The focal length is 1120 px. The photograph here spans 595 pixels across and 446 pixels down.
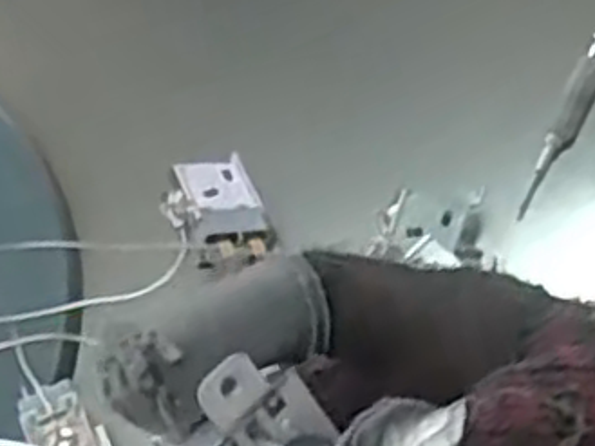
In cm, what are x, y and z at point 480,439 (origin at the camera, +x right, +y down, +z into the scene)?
(3.7, 4.4, 22.2)

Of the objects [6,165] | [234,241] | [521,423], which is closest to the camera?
[521,423]

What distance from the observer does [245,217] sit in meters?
0.485

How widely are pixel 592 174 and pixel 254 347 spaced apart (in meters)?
0.312

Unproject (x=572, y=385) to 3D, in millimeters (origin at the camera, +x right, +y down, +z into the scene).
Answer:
(57, 34, 225)

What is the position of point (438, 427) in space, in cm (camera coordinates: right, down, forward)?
(2.9, 4.2, 22.6)

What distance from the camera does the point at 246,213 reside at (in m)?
0.487

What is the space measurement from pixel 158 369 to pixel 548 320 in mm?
86

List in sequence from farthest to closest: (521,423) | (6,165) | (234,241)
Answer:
1. (6,165)
2. (234,241)
3. (521,423)

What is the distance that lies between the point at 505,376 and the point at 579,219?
29.3 cm

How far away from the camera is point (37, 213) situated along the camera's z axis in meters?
0.547

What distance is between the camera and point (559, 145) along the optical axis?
0.520 m

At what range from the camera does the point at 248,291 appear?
255 millimetres

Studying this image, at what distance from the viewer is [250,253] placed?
48.1cm

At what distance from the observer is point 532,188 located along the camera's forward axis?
51.6 cm

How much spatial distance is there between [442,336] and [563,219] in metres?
0.278

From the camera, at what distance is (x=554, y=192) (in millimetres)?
517

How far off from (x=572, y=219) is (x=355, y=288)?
27.8cm

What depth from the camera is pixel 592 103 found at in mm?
527

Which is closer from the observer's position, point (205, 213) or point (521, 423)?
point (521, 423)

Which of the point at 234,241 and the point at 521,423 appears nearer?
the point at 521,423
